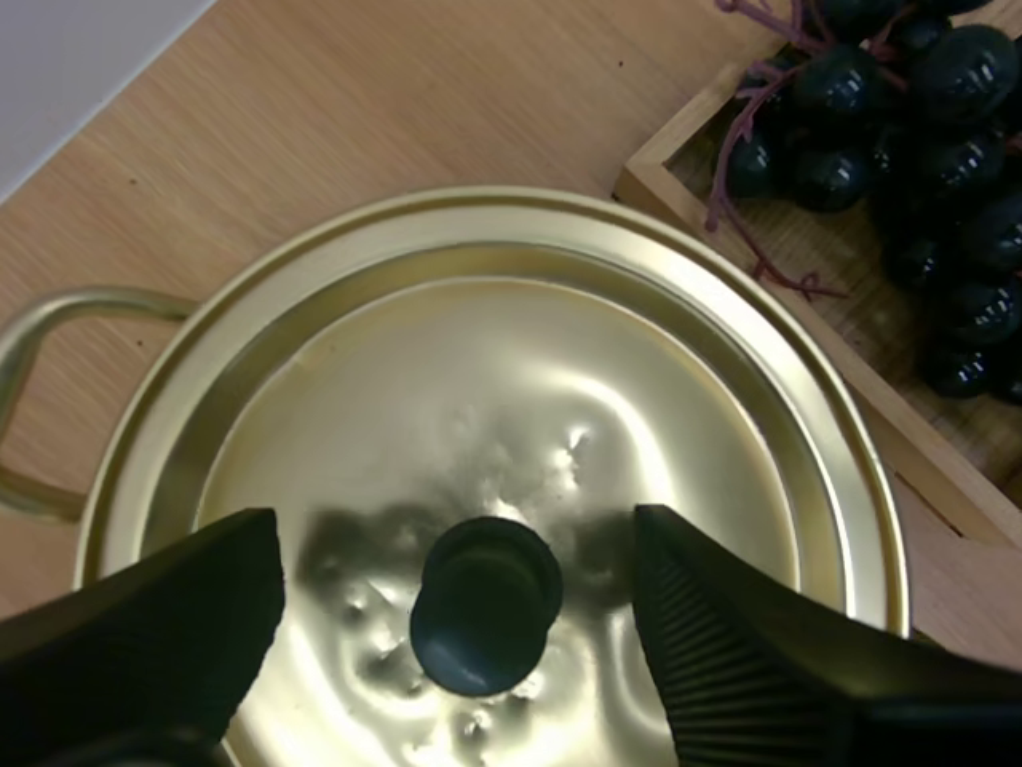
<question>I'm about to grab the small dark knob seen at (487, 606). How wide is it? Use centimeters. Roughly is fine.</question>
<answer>I'd put it at 2 cm.</answer>
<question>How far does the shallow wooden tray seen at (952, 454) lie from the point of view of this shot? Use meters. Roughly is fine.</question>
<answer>It's 0.18 m away.</answer>
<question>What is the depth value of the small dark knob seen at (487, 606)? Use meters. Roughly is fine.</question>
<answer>The small dark knob seen at (487, 606) sits about 0.10 m away.</answer>
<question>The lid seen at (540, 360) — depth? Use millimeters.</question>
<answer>Close to 134 mm.</answer>
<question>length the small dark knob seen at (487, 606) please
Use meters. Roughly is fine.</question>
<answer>0.03 m or so.</answer>
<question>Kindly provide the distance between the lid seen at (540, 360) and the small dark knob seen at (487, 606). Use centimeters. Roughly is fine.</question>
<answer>Best guess: 5 cm.</answer>
